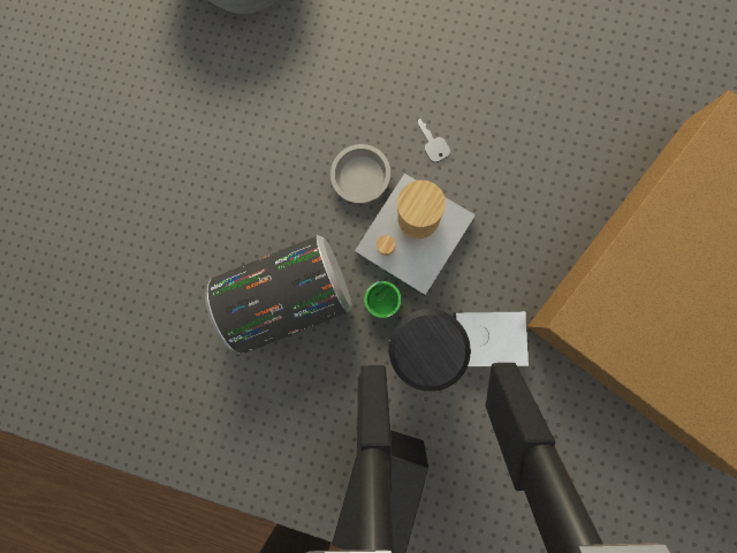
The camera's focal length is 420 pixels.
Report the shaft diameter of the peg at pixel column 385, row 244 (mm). 17
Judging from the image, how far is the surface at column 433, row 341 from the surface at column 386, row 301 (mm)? 140
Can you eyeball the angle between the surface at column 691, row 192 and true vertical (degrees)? 90
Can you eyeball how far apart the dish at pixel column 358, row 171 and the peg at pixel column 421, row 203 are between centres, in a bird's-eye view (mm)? 72
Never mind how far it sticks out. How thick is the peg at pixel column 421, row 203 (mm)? 40
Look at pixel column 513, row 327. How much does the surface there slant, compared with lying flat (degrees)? 0
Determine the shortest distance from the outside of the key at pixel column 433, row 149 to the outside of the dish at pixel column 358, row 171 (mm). 41
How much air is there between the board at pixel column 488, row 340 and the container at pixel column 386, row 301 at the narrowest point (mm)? 51
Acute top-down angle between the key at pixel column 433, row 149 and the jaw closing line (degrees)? 63
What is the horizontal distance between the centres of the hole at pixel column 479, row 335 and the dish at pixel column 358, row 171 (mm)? 190
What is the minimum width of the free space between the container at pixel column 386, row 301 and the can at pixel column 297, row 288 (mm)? 12
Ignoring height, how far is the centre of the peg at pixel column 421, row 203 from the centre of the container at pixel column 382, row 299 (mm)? 84
